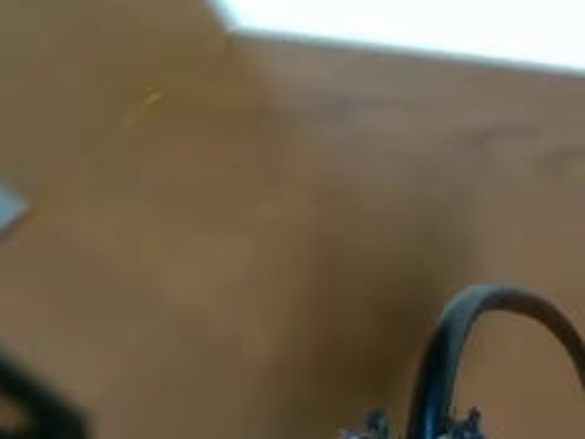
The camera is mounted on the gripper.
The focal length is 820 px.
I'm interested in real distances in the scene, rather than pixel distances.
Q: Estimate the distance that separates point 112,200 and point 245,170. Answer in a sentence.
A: Point 245,170 lies at a distance from point 112,200 of about 18.5 centimetres.
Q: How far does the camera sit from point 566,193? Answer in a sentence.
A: From the look of it, point 566,193 is 58.1 centimetres from the camera.
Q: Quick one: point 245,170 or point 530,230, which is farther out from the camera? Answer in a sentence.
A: Seen from the camera, of point 530,230 and point 245,170 the further one is point 245,170.
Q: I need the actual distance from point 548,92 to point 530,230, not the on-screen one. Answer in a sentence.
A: The direct distance between point 548,92 and point 530,230 works out to 15.8 centimetres.
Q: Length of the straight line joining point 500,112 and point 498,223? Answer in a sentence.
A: distance from point 500,112 to point 498,223 is roughly 13.3 centimetres
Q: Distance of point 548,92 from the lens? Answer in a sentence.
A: The range from the camera to point 548,92 is 67.1 centimetres.
